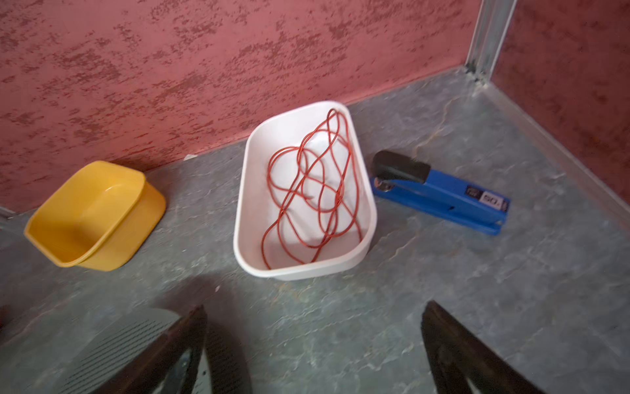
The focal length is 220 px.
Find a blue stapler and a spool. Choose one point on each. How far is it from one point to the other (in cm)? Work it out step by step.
Blue stapler: at (443, 194), depth ≈ 24.1 cm
Spool: at (119, 340), depth ≈ 22.7 cm
Gap in the image plane ≈ 36.9 cm
Depth gap = 24.1 - 22.7 = 1.4 cm
Straight-line distance = sqrt(gap in the image plane^2 + depth gap^2) = sqrt(36.9^2 + 1.4^2) = 36.9 cm
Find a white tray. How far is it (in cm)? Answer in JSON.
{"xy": [245, 163], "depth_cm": 32.1}
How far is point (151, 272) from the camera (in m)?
0.349
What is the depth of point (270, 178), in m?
0.376
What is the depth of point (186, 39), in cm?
34.7
